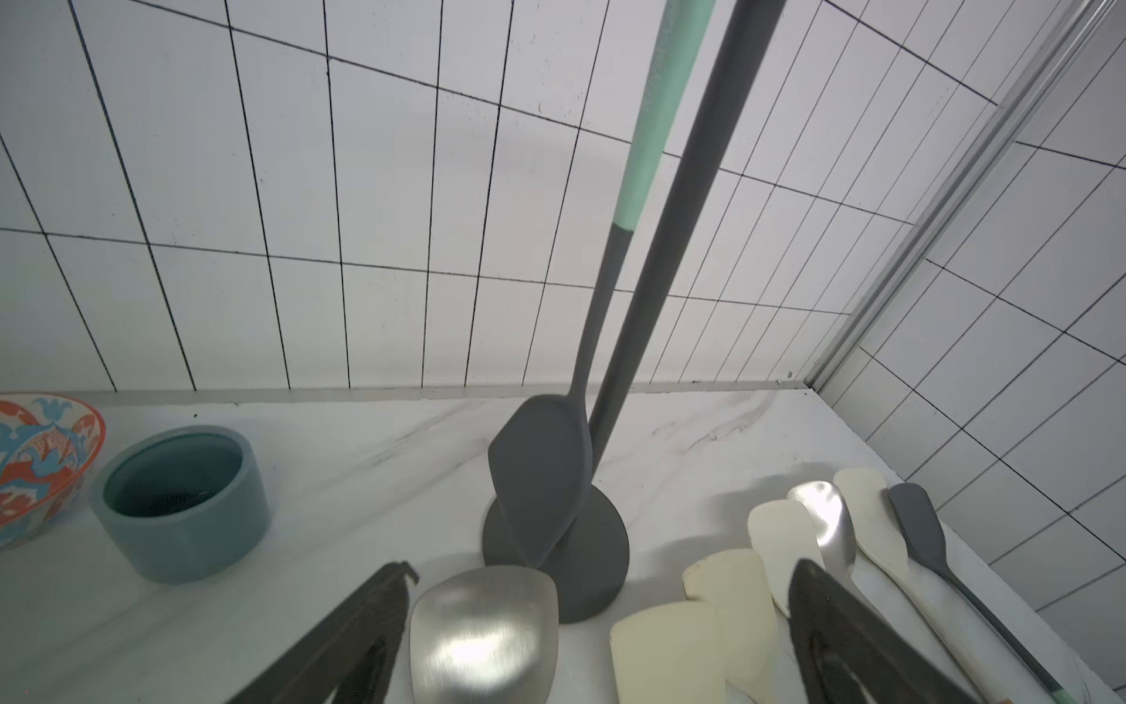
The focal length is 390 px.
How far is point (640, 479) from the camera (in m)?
0.450
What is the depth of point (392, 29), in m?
0.297
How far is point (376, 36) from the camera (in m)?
0.295
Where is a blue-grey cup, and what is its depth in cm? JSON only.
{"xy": [177, 497], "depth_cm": 28.5}
